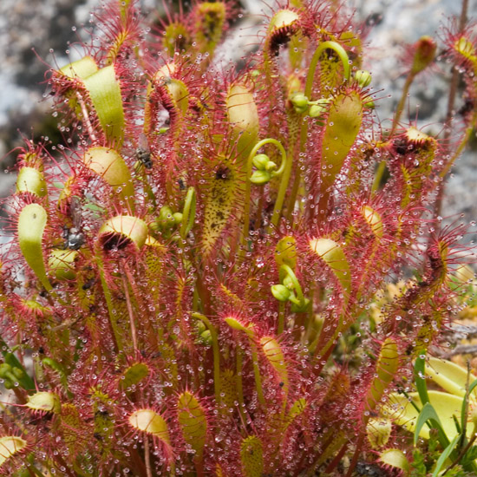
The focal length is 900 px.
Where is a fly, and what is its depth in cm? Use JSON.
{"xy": [75, 230], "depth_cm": 13.7}
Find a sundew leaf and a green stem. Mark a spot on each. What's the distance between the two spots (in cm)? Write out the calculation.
Sundew leaf: pixel (340, 133), depth ≈ 14.4 cm
Green stem: pixel (249, 185), depth ≈ 14.8 cm
Difference across the image ≈ 1.7 cm
Depth difference = 14.8 - 14.4 = 0.4 cm
Distance = sqrt(difference across the image^2 + depth difference^2) = sqrt(1.7^2 + 0.4^2) = 1.7 cm
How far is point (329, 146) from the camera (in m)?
0.146
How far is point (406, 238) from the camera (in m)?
0.150
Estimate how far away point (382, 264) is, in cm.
14.5
